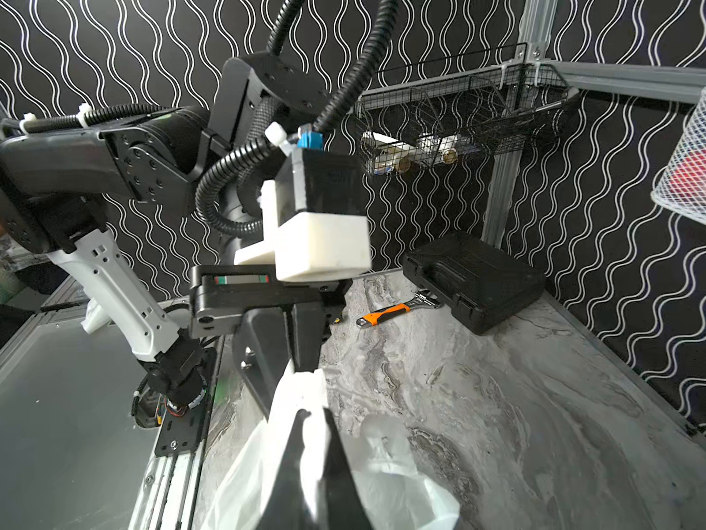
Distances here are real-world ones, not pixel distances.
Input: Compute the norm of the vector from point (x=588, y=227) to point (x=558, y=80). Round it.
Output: 26 cm
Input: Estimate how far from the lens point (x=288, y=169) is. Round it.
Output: 11 cm
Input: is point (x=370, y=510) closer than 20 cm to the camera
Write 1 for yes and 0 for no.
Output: 0
